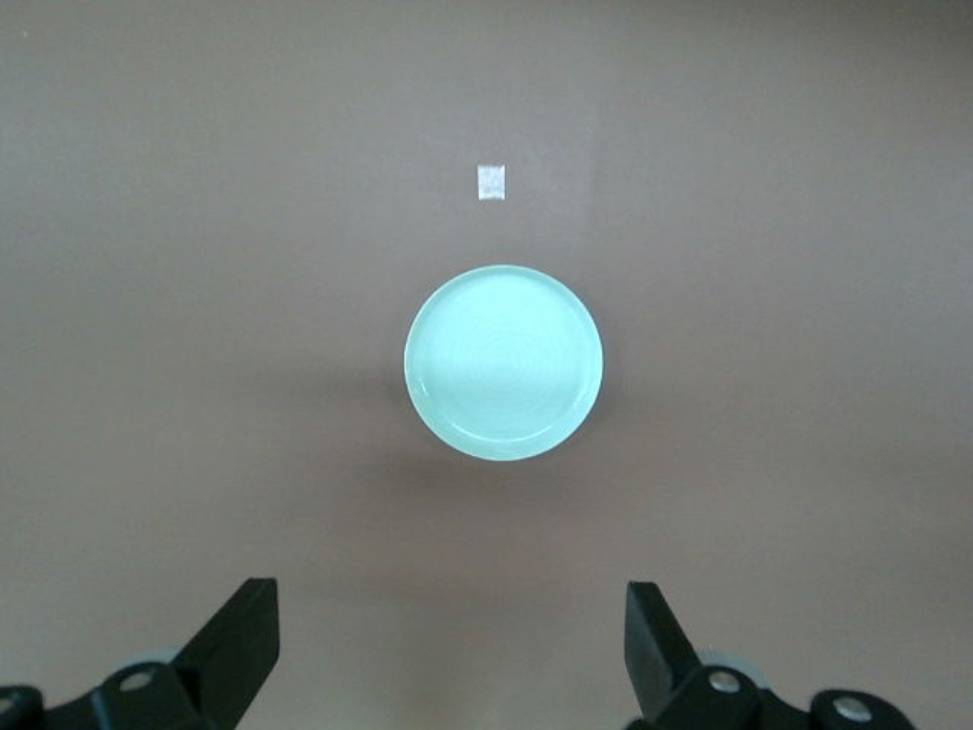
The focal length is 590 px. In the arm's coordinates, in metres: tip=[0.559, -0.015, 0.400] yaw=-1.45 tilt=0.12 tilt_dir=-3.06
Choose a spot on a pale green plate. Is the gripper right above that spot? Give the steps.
Pale green plate: pixel (502, 345)
Going straight down, the gripper lands at: (482, 348)
Error right in the image ≈ 0.019 m
Error up in the image ≈ 0.002 m
Image right, in the arm's axes = (cos(yaw), sin(yaw)) = (cos(-1.45), sin(-1.45)) = (0.121, -0.993)
Image up, in the arm's axes = (-sin(yaw), cos(yaw)) = (0.993, 0.121)
Move = error right × image right + error up × image up = 0.019 × (0.121, -0.993) + 0.002 × (0.993, 0.121) = (0.004, -0.019) m
New position = tip + move = (0.559, -0.015) + (0.004, -0.019) = (0.563, -0.034) m
Distance to move = √(0.004² + (-0.019)²) = 0.019 m
Lined up (within 0.02 m)? 0.019 < 0.02, so yes
